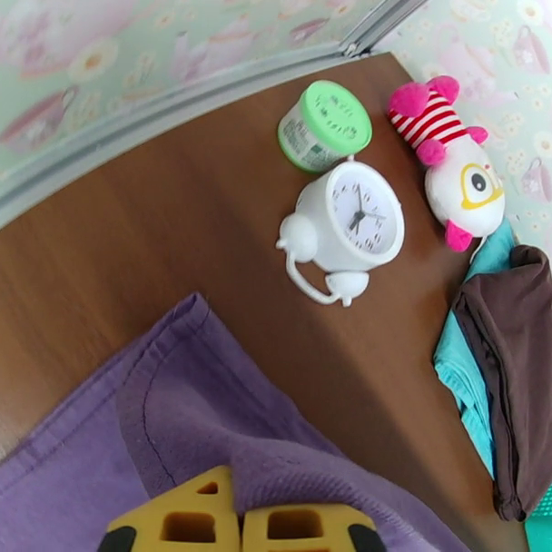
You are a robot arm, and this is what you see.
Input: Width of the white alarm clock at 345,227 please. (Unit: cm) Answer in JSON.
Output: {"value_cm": 8}
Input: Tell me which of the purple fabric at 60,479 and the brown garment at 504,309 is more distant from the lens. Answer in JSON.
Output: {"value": "brown garment"}
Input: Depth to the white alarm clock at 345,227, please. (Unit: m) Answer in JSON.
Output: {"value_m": 0.28}
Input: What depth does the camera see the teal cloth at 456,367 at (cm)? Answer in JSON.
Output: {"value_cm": 32}
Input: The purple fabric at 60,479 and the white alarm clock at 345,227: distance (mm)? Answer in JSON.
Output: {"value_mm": 265}
